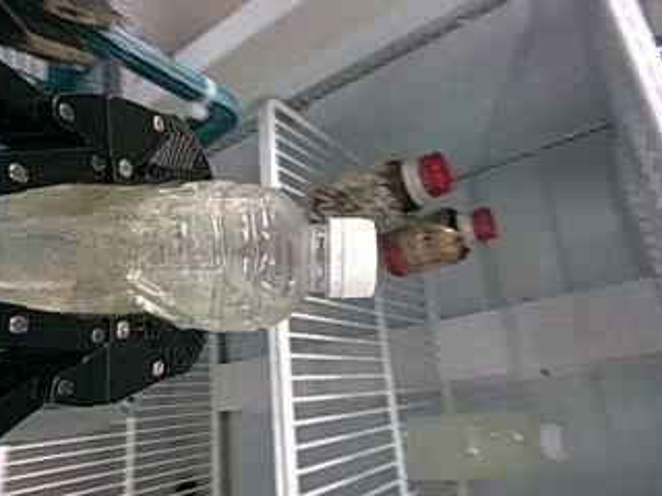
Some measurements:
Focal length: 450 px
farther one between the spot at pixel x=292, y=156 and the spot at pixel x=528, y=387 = The spot at pixel x=528, y=387.
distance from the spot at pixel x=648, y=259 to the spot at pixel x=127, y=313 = 0.56 metres.
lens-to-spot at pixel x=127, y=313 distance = 0.14 metres.
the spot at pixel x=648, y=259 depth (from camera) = 0.50 metres.
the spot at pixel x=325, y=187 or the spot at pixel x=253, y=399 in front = The spot at pixel x=325, y=187.
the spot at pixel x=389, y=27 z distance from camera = 0.37 metres.
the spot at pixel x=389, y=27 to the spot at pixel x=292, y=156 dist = 0.16 metres.
